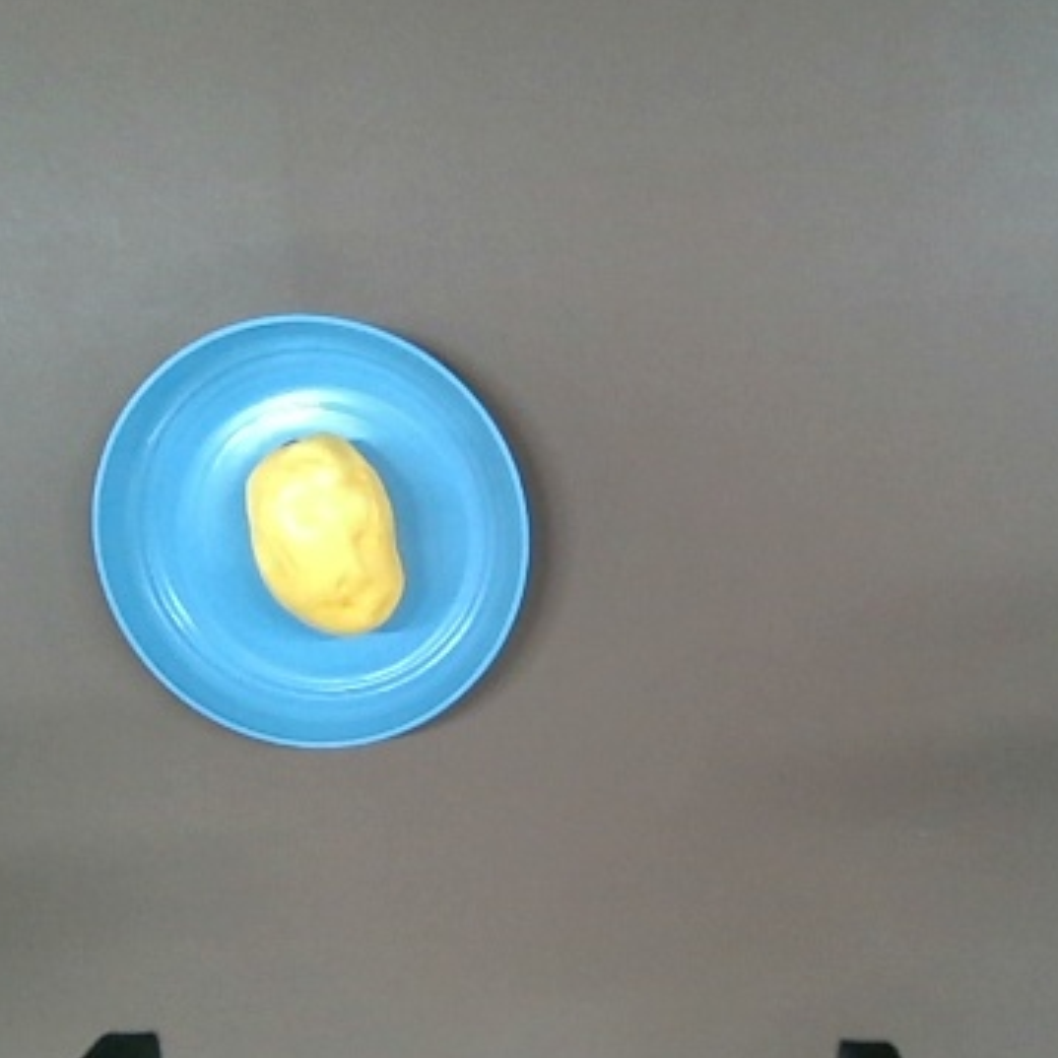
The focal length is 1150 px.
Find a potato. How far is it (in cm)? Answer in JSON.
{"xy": [326, 554], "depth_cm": 49.6}
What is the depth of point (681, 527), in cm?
54.4
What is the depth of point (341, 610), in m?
0.510
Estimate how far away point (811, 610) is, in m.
0.553
